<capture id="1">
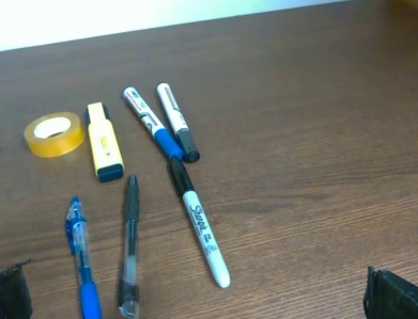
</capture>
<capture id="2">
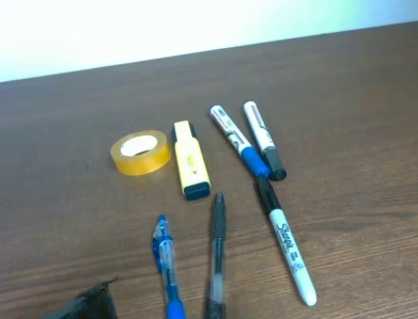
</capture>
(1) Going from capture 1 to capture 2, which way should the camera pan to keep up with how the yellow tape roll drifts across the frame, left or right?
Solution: right
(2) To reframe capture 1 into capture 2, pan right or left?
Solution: left
